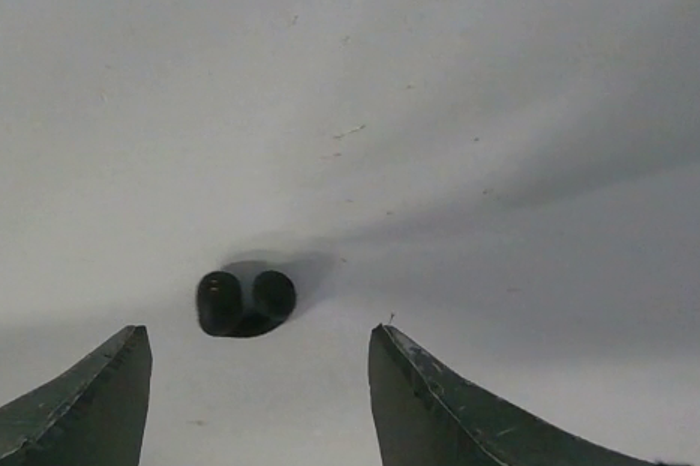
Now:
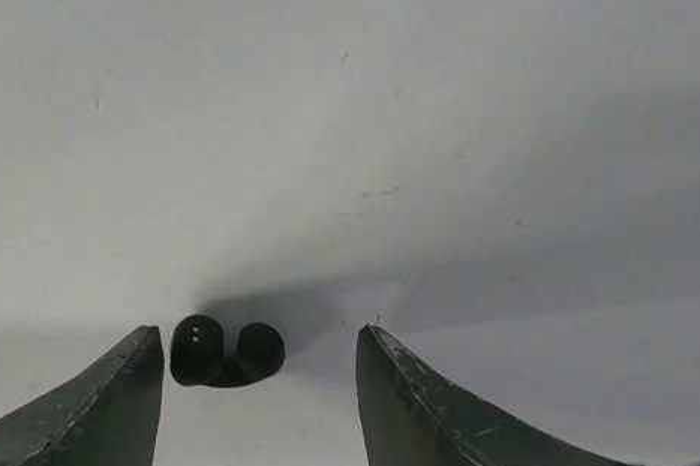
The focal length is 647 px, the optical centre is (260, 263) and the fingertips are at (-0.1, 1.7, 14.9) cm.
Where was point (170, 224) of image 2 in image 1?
[180, 192]
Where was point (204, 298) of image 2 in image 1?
[221, 257]
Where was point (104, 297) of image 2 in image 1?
[136, 269]
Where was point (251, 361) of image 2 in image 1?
[266, 303]
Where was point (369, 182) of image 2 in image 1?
[338, 126]
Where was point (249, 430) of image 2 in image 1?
[280, 379]
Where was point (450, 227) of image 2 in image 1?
[418, 153]
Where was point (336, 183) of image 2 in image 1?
[311, 131]
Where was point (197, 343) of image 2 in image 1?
[217, 293]
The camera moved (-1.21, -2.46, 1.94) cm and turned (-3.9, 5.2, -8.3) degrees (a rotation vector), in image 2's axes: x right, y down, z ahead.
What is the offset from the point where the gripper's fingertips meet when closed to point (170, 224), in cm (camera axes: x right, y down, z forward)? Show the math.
In image 1: (180, 192)
Lens distortion: small
Without the rotation = (180, 192) rotated by (3.9, -5.2, 8.3) degrees = (133, 130)
Disparity in y = 130 - 224 = -94 px
Pixels from centre = 130 - 263 = -133 px
Depth = (focal length · move down - pixels from centre · move ahead) / disparity = (647 · (-2.46) - (-133) · 1.94) / (-94) = (-1591.62 - (-258.02)) / (-94) = -1333.6 / (-94) = 14.2 cm
Right of the camera = (x - centre x) · depth / focal length = (170 - 260) · 14.2 / 647 = -2.0 cm
Down from the camera = (y - centre y) · depth / focal length = (224 - 263) · 14.2 / 647 = -0.9 cm
Offset = (right, down, depth) - fingertips = (-2.0, -0.9, 14.2) - (-0.1, 1.7, 14.9) = (-1.9, -2.6, -0.7) cm
Between the fingers? no
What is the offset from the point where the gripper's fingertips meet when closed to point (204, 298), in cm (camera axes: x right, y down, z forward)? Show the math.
In image 1: (221, 257)
Lens distortion: small
Without the rotation = (221, 257) rotated by (3.9, -5.2, 8.3) degrees = (166, 203)
Disparity in y = 203 - 298 = -95 px
Pixels from centre = 203 - 263 = -60 px
Depth = (focal length · move down - pixels from centre · move ahead) / disparity = (647 · (-2.46) - (-60) · 1.94) / (-95) = (-1591.62 - (-116.4)) / (-95) = -1475.22 / (-95) = 15.5 cm
Right of the camera = (x - centre x) · depth / focal length = (204 - 260) · 15.5 / 647 = -1.3 cm
Down from the camera = (y - centre y) · depth / focal length = (298 - 263) · 15.5 / 647 = 0.8 cm
Offset = (right, down, depth) - fingertips = (-1.3, 0.8, 15.5) - (-0.1, 1.7, 14.9) = (-1.2, -0.9, 0.6) cm
Between the fingers? maybe
